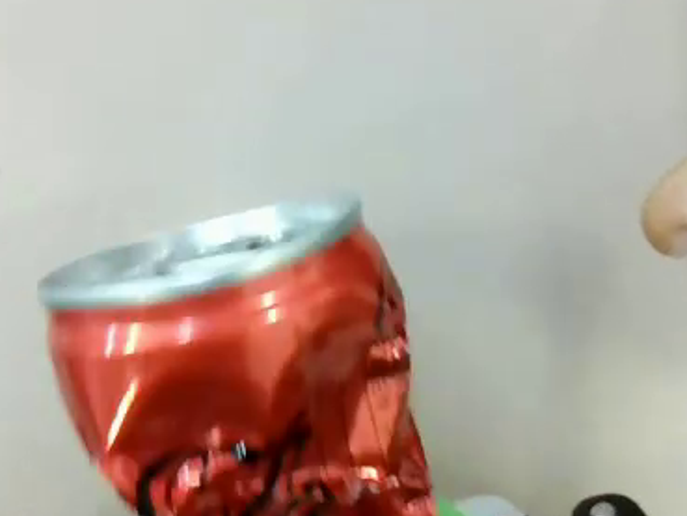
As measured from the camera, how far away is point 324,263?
0.335 feet

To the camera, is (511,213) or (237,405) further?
(511,213)

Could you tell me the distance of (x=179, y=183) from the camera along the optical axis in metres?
0.169

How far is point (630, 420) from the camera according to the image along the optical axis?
6.42 inches

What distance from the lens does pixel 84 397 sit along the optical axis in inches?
3.94

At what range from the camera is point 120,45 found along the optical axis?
0.572 ft

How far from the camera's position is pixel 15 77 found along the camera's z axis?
0.173m

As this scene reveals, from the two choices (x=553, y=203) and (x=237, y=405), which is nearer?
(x=237, y=405)

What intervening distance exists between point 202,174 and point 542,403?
0.104m

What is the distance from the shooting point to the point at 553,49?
177 mm

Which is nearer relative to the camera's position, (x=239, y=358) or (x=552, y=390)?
(x=239, y=358)

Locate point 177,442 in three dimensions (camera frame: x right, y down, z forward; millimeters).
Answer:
(-25, 28, 99)

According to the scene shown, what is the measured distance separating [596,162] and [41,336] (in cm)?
15.3

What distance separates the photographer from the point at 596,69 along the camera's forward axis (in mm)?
176

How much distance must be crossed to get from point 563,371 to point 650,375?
0.083ft

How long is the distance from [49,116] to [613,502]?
0.541ft

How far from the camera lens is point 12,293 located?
16.4 centimetres

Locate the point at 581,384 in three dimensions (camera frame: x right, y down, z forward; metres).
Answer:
(0.061, 0.032, 0.164)

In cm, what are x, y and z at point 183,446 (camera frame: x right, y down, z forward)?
(-2.4, 2.9, 9.9)

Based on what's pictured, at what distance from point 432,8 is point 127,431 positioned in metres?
0.137
